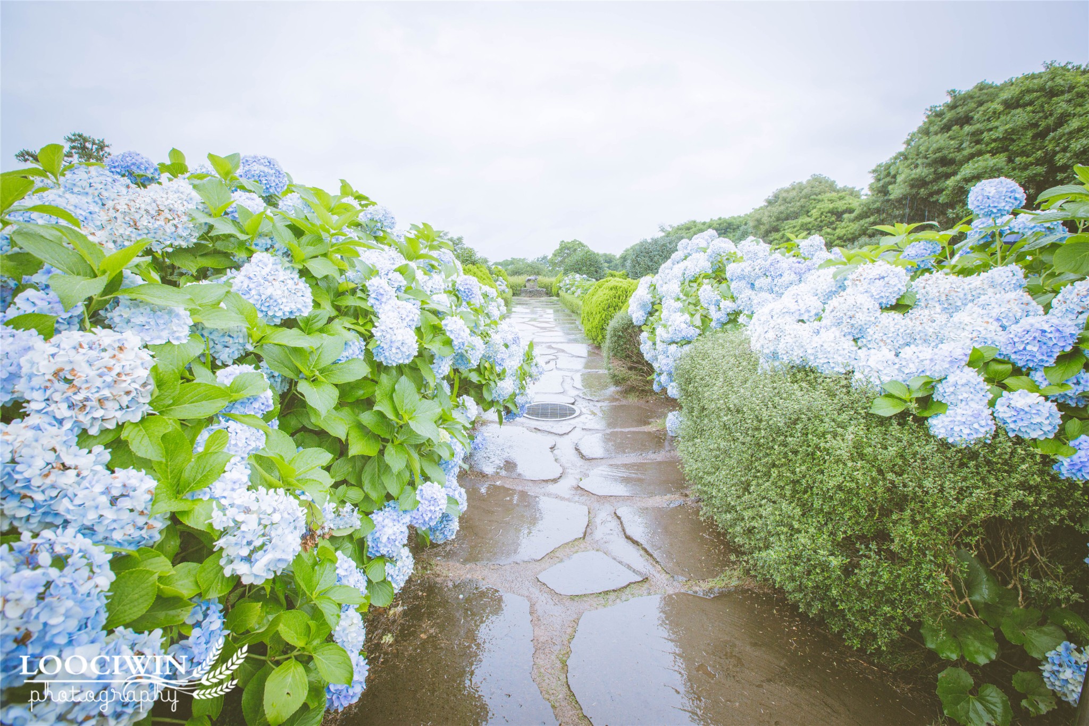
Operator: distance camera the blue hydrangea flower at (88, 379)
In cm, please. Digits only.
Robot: 71.4
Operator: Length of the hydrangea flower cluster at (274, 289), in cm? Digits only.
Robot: 16.2
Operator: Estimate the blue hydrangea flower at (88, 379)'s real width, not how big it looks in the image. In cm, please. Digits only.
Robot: 18.5
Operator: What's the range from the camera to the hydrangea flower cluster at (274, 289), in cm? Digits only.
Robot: 102.9
